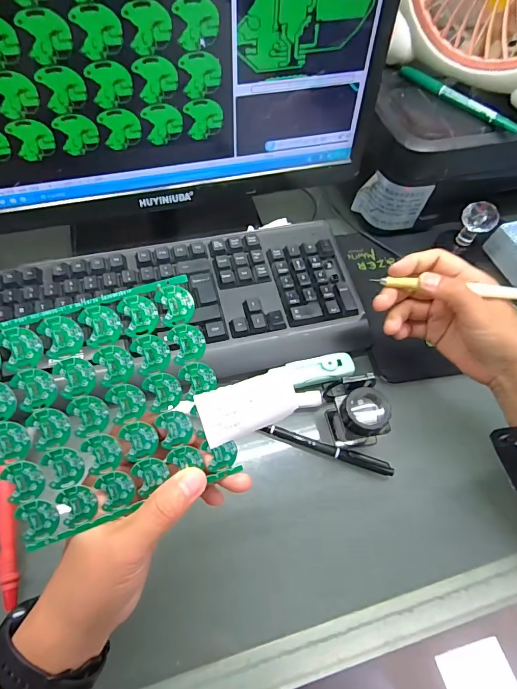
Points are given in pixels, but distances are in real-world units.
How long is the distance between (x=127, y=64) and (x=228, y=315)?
22.2cm

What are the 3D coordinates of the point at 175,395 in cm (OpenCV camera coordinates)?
(-4.7, 2.9, 21.6)

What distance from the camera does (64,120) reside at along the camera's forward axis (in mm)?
332

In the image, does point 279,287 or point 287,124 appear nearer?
point 279,287

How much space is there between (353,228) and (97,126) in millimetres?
319

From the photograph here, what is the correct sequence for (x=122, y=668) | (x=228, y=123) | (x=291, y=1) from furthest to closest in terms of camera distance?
(x=228, y=123), (x=291, y=1), (x=122, y=668)

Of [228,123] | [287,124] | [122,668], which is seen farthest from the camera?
[287,124]

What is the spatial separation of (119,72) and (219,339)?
0.236 meters

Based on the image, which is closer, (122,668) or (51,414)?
(51,414)

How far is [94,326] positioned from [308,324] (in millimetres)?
245

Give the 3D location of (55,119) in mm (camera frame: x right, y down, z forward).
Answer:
(-173, -189, 331)

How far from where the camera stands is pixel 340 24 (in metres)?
0.349

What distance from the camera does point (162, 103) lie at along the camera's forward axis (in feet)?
1.142

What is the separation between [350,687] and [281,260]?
50.8 cm

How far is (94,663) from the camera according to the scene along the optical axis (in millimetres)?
218

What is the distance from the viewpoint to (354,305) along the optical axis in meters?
0.416

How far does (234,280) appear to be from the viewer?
40.9 cm

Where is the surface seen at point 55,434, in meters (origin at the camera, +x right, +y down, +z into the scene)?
(-0.107, 0.048, 0.197)

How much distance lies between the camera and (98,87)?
0.325m

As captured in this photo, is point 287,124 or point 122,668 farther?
point 287,124

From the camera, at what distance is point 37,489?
0.195 meters

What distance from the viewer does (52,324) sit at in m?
0.195

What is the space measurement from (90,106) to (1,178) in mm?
107
